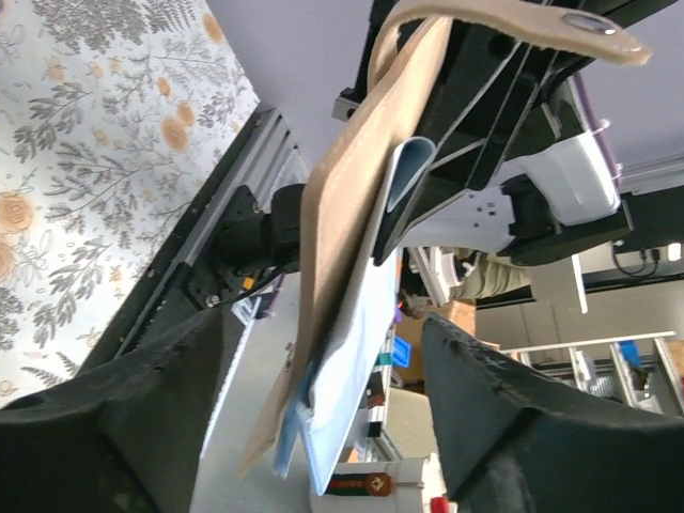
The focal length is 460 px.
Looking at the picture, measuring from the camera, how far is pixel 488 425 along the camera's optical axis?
0.088 m

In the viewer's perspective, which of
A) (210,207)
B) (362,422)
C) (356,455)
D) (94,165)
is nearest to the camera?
(94,165)

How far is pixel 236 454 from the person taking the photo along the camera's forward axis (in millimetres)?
495

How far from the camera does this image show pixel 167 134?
50.5cm

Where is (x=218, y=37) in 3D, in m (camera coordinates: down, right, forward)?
(-0.311, -0.176, 0.647)

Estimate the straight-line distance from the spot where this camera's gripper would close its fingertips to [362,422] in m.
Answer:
0.724

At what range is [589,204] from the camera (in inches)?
16.94

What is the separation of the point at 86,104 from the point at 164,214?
0.124m

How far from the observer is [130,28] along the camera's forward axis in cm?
48.6

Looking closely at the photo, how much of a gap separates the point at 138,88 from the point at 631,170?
2.441 ft

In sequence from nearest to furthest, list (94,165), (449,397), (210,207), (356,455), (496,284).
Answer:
(449,397)
(94,165)
(210,207)
(356,455)
(496,284)

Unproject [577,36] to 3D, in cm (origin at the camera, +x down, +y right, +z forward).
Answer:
(-4.4, 4.7, 9.3)

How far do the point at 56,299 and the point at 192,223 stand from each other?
190 mm

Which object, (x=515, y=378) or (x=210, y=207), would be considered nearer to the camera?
(x=515, y=378)

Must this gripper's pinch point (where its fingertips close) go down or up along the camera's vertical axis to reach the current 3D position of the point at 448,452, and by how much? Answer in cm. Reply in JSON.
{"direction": "down", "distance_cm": 2.9}

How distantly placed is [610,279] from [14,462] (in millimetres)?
5274

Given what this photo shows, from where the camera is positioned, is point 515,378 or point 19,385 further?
point 19,385

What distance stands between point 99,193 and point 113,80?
0.127 meters

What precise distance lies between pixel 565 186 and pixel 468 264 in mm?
1134

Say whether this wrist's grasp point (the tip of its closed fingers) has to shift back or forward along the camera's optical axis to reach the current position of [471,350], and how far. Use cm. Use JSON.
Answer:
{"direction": "back", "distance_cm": 4.2}

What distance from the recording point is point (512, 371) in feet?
0.309

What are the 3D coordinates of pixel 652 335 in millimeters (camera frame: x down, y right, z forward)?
(668, 2630, 3955)

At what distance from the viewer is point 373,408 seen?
84.8 cm

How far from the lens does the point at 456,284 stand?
5.140 feet

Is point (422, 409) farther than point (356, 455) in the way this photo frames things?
Yes

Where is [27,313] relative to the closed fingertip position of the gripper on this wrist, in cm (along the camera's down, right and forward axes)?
(2.1, -22.1, 17.3)

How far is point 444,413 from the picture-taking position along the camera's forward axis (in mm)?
120
